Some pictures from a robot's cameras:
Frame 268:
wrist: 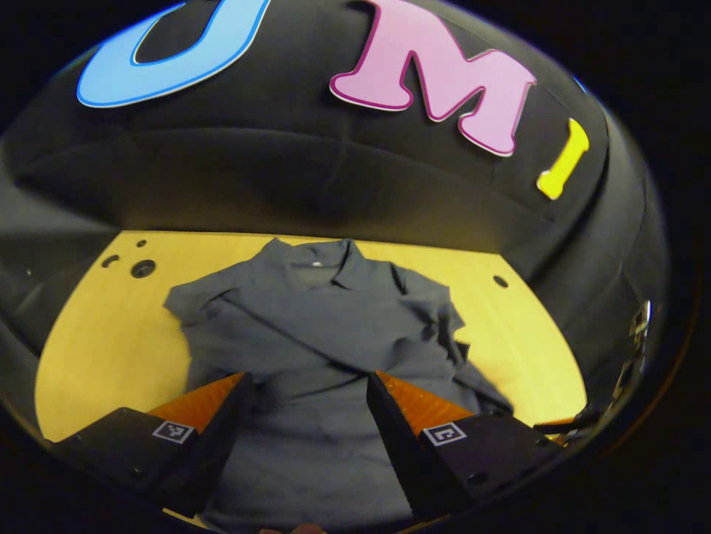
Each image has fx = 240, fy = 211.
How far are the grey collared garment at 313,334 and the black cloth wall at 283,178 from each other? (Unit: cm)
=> That's roughly 27.0 centimeters.
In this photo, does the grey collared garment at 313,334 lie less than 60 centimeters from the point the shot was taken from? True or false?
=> True.
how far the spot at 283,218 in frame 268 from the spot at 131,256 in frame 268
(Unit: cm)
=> My estimate is 34.1 centimeters.
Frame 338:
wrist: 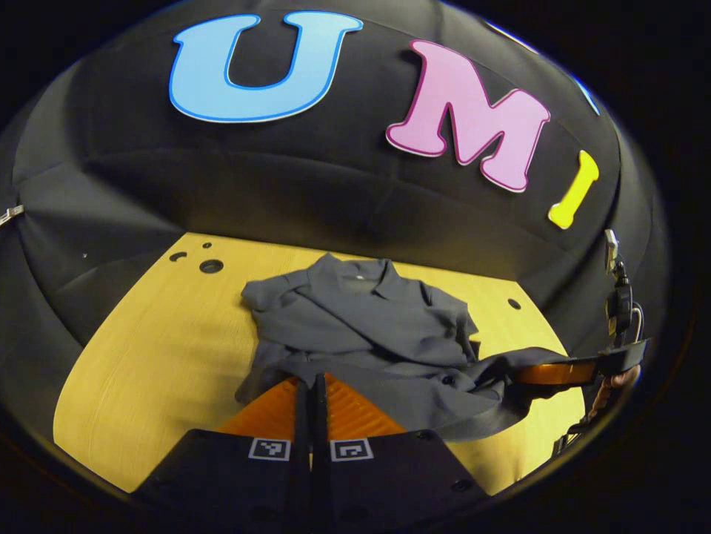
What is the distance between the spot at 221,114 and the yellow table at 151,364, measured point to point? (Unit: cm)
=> Around 47.3 centimeters.
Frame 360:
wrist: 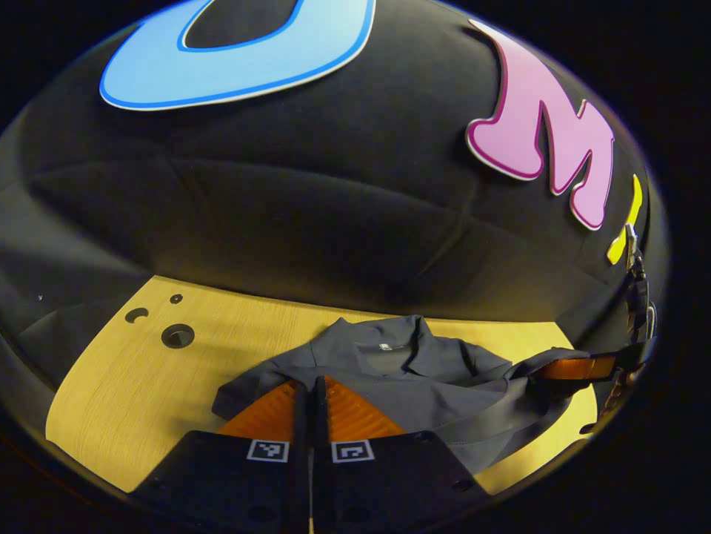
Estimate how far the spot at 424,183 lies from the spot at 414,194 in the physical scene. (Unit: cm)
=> Approximately 1.8 centimeters.
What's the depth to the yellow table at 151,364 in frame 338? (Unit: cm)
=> Looks like 21.8 centimeters.
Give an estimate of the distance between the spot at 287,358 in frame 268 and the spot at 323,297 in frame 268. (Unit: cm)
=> That's roughly 13.1 centimeters.
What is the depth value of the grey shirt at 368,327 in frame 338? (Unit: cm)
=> 34.2 centimeters, roughly.
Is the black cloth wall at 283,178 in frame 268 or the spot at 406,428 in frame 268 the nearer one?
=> Pretty sure it's the spot at 406,428 in frame 268.
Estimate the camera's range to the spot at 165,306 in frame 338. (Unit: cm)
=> Depth: 32.2 centimeters.
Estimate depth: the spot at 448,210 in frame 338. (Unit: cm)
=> 48.8 centimeters, roughly.
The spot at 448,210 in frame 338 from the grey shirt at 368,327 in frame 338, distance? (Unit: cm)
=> Somewhere around 34.0 centimeters.
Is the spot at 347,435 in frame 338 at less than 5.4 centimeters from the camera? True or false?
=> False.
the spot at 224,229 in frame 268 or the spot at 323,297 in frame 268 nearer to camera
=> It looks like the spot at 323,297 in frame 268 is nearer.
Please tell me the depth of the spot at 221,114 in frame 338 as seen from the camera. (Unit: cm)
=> It's roughly 27.7 centimeters from the lens.
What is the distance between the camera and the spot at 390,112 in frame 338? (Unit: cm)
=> It's about 32.0 centimeters away.
